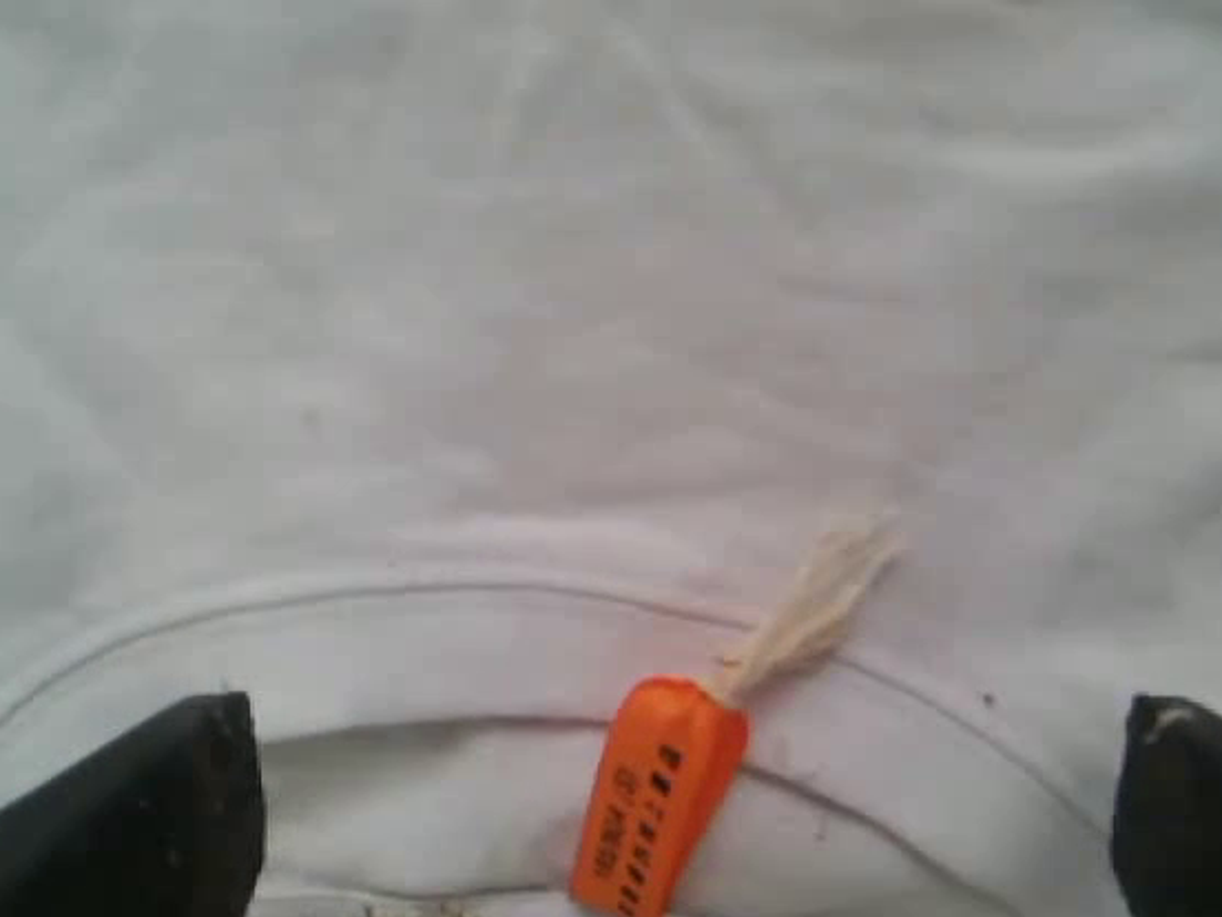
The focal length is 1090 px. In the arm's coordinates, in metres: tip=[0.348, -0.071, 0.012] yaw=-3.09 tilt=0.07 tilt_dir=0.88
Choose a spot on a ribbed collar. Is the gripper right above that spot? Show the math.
Ribbed collar: at (426, 632)
Spot straight below the gripper: (705, 677)
Offset right in the picture ≈ -0.038 m
Offset up in the picture ≈ -0.002 m
Picture right, in the arm's axes = (cos(yaw), sin(yaw)) = (cos(-3.09), sin(-3.09)) = (-0.999, -0.052)
Picture up, in the arm's axes = (-sin(yaw), cos(yaw)) = (0.052, -0.999)
Move = offset right × picture right + offset up × picture up = -0.038 × (-0.999, -0.052) + (-0.002) × (0.052, -0.999) = (0.038, 0.004) m
Target = tip + move = (0.348, -0.071) + (0.038, 0.004) = (0.386, -0.067) m
Length of the move = √(0.038² + 0.004²) = 0.038 m
Lined up (within 0.02 m)? 0.038 ≥ 0.02, so no
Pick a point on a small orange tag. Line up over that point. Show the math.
Small orange tag: at (656, 800)
Spot straight below the gripper: (705, 677)
Offset right in the picture ≈ -0.006 m
Offset up in the picture ≈ -0.017 m
Picture right, in the arm's axes = (cos(yaw), sin(yaw)) = (cos(-3.09), sin(-3.09)) = (-0.999, -0.052)
Picture up, in the arm's axes = (-sin(yaw), cos(yaw)) = (0.052, -0.999)
Move = offset right × picture right + offset up × picture up = -0.006 × (-0.999, -0.052) + (-0.017) × (0.052, -0.999) = (0.005, 0.017) m
Target = tip + move = (0.348, -0.071) + (0.005, 0.017) = (0.353, -0.054) m
Length of the move = √(0.005² + 0.017²) = 0.018 m
Already lined up (within 0.02 m)? 0.018 < 0.02, so yes
